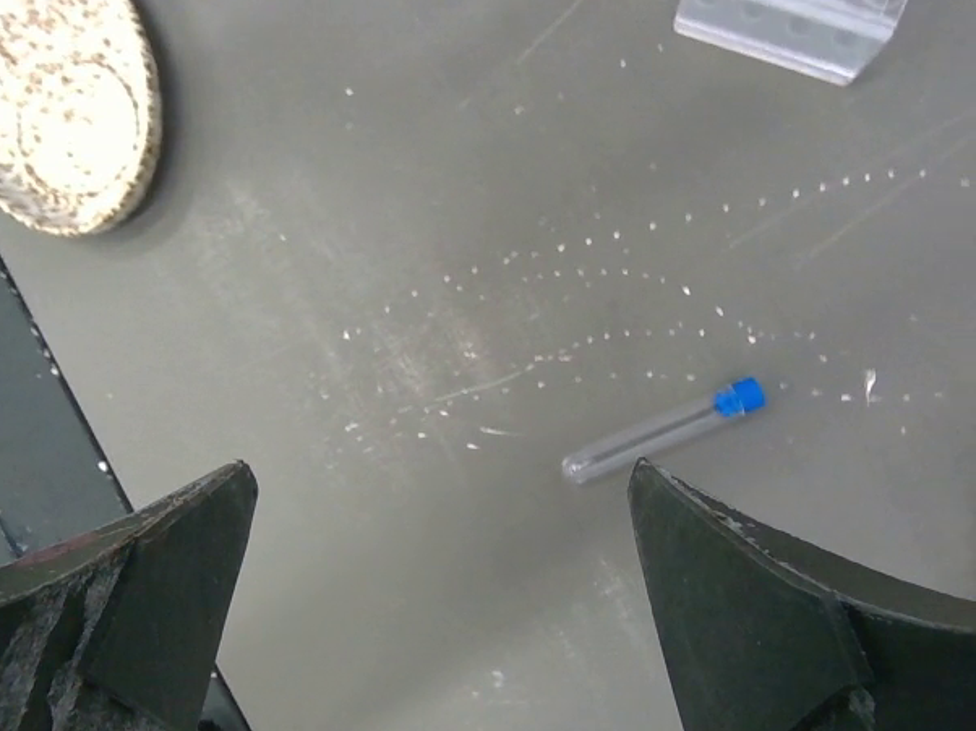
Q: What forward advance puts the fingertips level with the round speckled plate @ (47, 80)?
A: Close to 9.2 inches.
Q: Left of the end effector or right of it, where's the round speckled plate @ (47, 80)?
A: Left, as far as I can tell.
